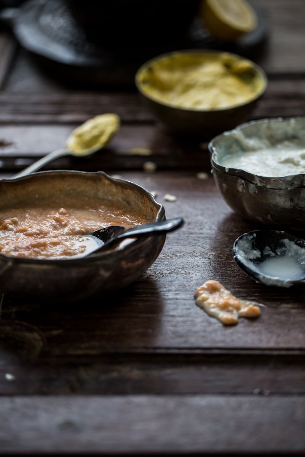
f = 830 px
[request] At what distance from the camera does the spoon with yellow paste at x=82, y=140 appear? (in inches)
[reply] 26.4 in
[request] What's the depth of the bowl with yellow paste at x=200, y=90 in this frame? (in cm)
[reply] 69.8 cm
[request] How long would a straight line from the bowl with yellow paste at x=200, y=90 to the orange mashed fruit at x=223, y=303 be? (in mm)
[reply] 255 mm
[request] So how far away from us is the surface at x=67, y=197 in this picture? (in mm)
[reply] 556 mm
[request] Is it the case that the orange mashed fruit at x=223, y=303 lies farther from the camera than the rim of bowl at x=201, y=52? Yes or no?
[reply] no
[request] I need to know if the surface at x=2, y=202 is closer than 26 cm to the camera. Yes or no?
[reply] no
